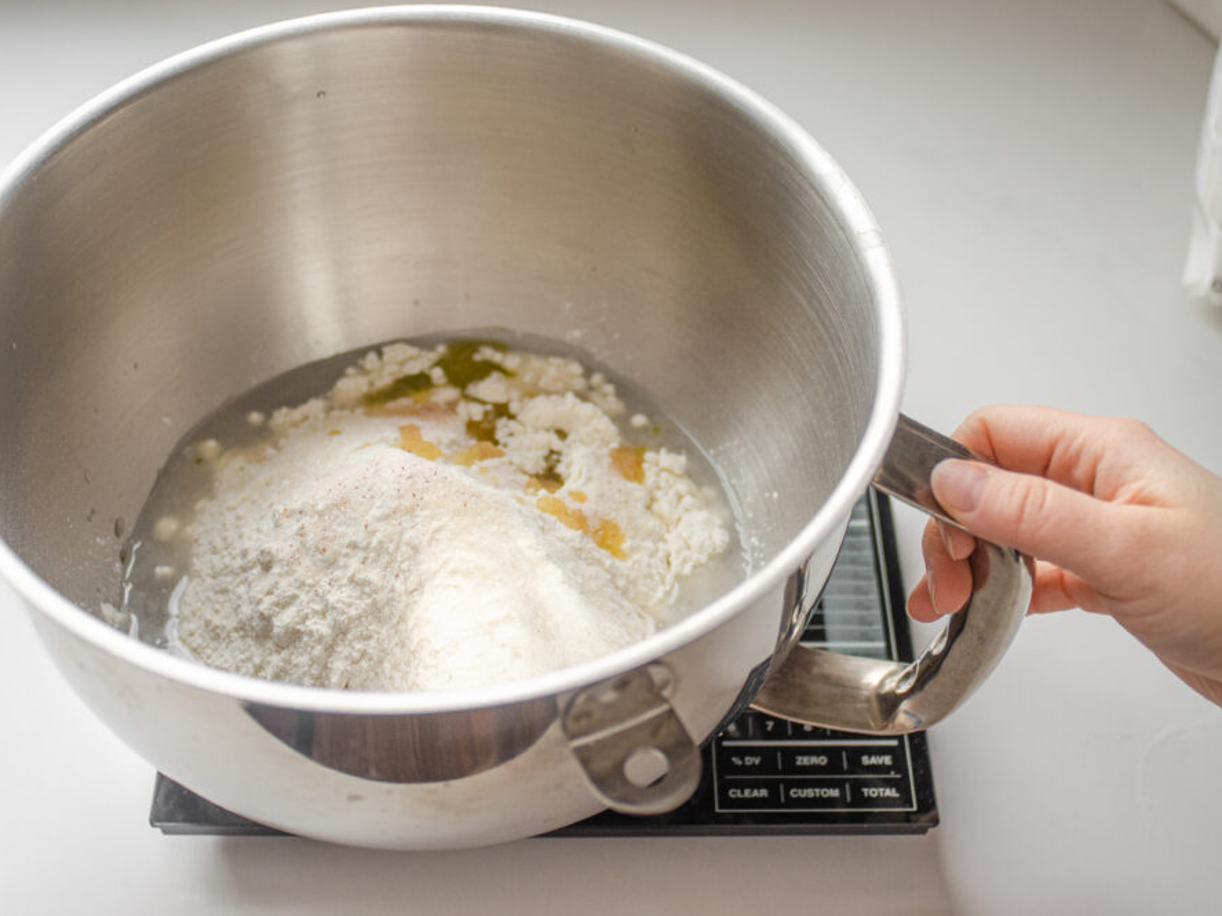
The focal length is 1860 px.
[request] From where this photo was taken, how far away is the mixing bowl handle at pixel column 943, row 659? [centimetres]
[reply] Close to 47.5 centimetres.
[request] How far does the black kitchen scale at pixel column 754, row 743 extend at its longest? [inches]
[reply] around 8.4 inches
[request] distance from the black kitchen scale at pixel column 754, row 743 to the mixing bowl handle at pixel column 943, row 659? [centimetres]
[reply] Roughly 6.5 centimetres.
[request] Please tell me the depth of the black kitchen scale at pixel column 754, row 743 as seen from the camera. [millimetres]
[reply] The depth is 513 millimetres.
